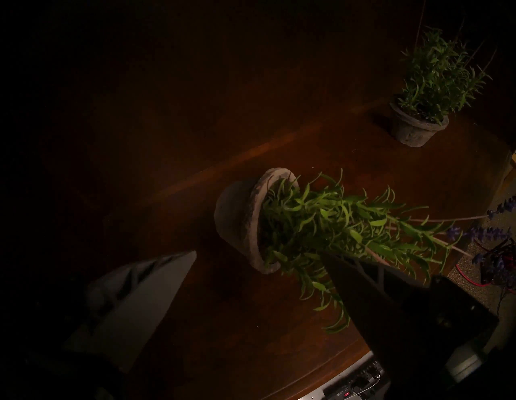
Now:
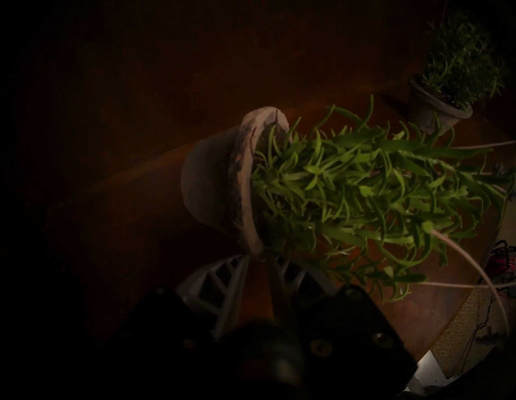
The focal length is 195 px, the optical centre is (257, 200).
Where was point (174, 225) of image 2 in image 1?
[208, 224]
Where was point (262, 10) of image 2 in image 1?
[265, 67]
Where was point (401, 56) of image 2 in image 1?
[387, 77]
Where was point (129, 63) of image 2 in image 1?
[174, 113]
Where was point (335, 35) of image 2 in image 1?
[323, 74]
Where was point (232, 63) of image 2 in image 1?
[245, 107]
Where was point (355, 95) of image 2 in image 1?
[346, 116]
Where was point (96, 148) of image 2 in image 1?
[149, 171]
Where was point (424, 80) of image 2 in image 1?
[401, 101]
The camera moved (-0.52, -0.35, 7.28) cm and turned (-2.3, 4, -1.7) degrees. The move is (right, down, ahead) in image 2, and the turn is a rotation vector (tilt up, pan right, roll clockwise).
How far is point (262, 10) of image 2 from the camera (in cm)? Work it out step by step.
Same point in image 1: (265, 67)
Lens distortion: too large to triangulate
Depth by eye ≈ 14.6 cm
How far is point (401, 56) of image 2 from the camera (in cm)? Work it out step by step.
Same point in image 1: (387, 77)
Lens distortion: too large to triangulate
Depth by eye ≈ 27.0 cm
